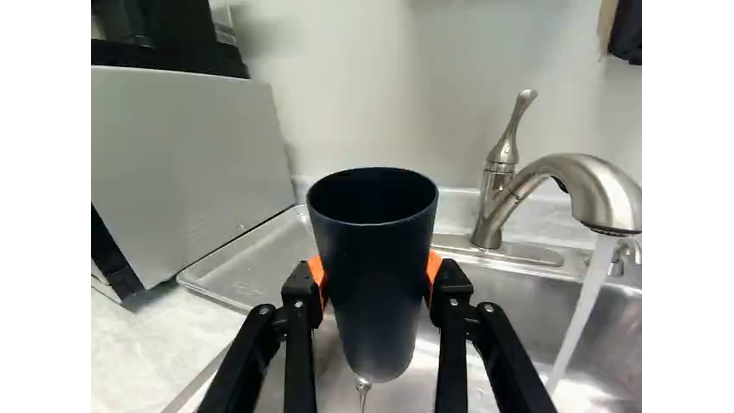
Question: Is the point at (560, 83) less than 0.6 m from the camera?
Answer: Yes.

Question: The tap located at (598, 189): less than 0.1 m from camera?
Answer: No.

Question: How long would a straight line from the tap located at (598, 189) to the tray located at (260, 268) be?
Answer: 0.464 m.

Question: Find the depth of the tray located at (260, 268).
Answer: 0.380 m.

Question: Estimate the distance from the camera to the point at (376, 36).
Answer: 0.412 m.

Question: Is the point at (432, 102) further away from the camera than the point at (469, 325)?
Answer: Yes.

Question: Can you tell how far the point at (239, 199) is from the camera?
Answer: 0.421 m.

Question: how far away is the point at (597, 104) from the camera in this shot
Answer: 0.342 m.

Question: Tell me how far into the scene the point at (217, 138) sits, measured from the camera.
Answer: 0.363 m.

